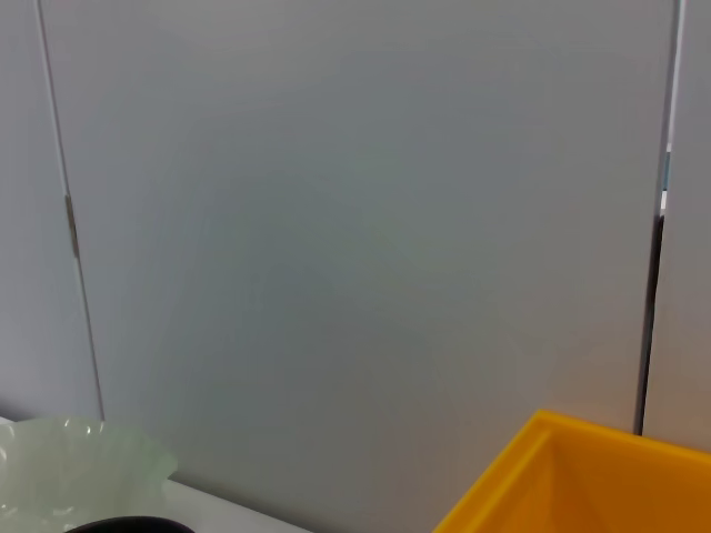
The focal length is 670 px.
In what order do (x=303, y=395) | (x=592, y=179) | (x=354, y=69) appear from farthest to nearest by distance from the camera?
(x=303, y=395), (x=354, y=69), (x=592, y=179)

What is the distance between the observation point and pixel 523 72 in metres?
0.302

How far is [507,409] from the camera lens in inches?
13.88

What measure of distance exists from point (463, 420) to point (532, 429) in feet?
0.164

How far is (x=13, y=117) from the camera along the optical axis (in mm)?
508

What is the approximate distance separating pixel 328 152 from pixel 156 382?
0.242m

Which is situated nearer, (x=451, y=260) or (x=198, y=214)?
(x=451, y=260)

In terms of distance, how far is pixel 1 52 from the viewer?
49.5cm

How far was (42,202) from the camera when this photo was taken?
518mm

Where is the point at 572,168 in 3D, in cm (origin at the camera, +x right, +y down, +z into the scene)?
(9.4, -4.5, 30.2)

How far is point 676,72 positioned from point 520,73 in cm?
6.4

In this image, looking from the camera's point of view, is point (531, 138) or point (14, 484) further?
point (14, 484)

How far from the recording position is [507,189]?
0.320m

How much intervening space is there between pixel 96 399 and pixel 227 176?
253mm

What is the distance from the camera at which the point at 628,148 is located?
0.943 feet

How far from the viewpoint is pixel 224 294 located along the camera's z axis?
0.439 metres

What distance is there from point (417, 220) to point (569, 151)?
0.278 ft

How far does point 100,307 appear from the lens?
0.514 metres

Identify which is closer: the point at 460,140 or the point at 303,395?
the point at 460,140

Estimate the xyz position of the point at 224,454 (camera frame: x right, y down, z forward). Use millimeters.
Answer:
(-99, 134, 484)

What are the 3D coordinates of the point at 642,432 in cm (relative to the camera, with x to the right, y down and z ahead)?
(13.1, 7.7, 31.9)

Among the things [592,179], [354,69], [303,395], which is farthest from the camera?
[303,395]

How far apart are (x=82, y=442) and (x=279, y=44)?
31.4 cm
